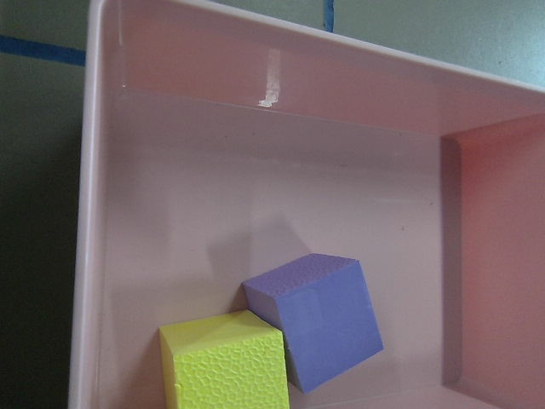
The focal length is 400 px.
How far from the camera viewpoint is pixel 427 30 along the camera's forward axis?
0.365 metres

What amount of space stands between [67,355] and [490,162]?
0.354m

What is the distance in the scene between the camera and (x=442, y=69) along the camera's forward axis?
23.1 centimetres

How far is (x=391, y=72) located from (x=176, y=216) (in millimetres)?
162

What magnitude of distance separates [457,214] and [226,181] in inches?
8.73

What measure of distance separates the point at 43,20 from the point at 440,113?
0.912 feet

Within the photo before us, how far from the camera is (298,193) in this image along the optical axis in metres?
0.301

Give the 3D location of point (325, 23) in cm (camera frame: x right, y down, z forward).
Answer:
(4.3, -14.9, 32.1)

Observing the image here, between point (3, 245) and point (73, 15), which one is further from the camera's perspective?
point (73, 15)

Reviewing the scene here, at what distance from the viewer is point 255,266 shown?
0.284 metres

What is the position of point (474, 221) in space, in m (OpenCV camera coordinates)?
(0.181, 0.014, 0.355)

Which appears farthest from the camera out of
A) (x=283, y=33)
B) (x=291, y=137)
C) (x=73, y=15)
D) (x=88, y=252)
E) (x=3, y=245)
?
(x=291, y=137)

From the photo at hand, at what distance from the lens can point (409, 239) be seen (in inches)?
13.41

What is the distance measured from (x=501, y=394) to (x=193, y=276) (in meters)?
0.271

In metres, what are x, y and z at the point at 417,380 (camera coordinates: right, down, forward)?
(0.123, 0.148, 0.337)

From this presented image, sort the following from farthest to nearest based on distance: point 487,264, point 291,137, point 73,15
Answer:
point 487,264 > point 291,137 > point 73,15

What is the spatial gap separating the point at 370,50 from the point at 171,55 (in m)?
0.107

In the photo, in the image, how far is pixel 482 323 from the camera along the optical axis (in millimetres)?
344

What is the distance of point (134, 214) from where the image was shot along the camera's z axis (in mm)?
254

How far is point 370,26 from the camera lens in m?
0.339

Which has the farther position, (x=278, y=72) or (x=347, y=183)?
(x=347, y=183)

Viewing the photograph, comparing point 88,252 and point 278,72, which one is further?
point 278,72

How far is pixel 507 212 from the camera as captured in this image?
0.328 metres
